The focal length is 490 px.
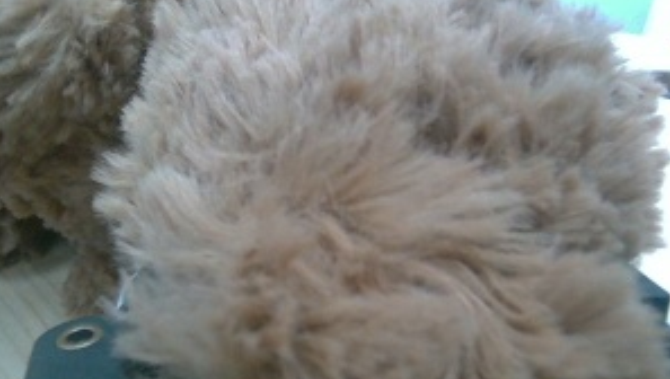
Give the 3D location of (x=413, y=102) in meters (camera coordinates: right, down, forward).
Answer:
(0.013, -0.014, 0.079)

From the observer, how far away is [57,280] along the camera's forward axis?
0.189 m

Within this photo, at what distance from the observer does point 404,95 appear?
3.13 inches

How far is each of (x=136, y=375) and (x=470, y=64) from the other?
0.071 metres

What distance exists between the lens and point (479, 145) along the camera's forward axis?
77 millimetres

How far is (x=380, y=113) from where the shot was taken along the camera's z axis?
7.8 cm

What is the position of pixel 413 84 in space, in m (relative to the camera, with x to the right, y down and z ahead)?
(0.013, -0.017, 0.080)

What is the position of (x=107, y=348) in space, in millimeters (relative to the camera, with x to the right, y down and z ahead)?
(-36, 25, 75)

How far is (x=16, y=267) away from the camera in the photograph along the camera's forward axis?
0.649 ft

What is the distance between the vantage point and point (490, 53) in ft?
0.270

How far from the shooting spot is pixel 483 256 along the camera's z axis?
0.067 m

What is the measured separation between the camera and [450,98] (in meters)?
0.079

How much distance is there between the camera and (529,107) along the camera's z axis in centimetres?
7.8
